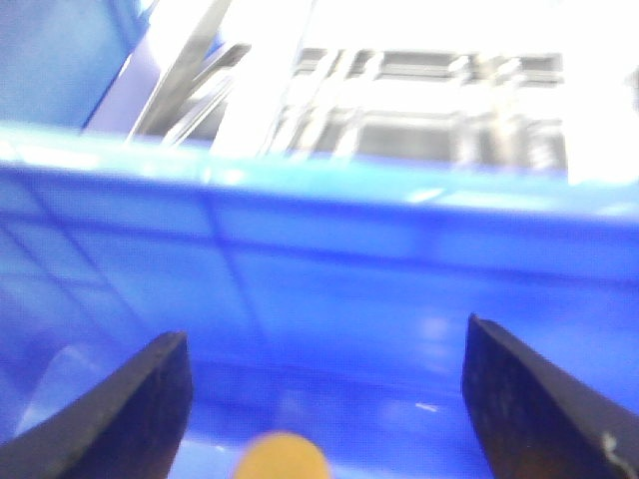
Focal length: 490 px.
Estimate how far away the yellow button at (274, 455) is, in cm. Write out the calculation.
Actual size ≈ 3.0 cm
Endpoints: (245, 455), (322, 455)
Apparent size = 322 - 245 = 77 px
Distance = focal length × actual size / apparent size = 490 × 3.0 / 77 = 19.1 cm
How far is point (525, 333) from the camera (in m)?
0.209
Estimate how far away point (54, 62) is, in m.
0.359
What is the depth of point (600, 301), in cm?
18.2
